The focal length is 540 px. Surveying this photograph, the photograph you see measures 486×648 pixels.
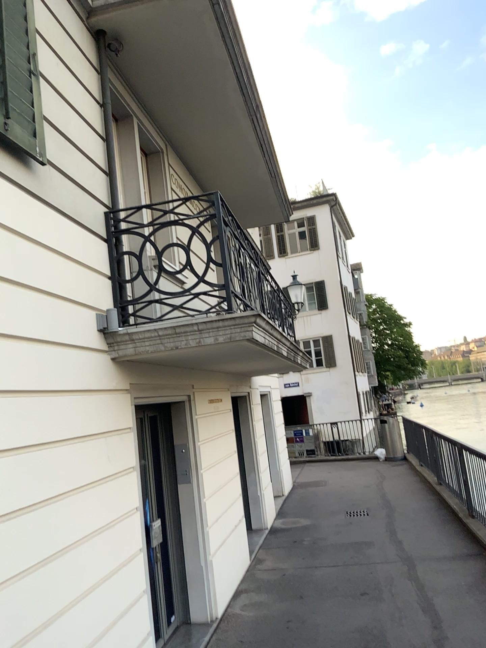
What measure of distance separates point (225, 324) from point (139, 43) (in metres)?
2.65

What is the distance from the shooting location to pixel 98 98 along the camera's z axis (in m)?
4.14

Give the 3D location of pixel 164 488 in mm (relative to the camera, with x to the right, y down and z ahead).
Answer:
(-727, 1523, 4945)

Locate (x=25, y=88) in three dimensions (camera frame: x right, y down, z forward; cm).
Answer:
(-113, -120, 278)

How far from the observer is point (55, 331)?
3021mm

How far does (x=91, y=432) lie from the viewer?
10.6ft

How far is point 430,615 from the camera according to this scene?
15.5 feet

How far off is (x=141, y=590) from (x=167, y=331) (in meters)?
1.78

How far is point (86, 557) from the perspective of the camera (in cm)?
298

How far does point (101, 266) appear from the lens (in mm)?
3766

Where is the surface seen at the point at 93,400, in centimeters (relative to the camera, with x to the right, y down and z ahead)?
(-93, 48, 336)

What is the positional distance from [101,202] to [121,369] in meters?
1.24

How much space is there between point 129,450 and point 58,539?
3.46ft

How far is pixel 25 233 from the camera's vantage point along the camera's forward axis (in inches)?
112

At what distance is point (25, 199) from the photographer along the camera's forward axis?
289cm

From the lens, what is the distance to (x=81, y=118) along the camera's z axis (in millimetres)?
3744
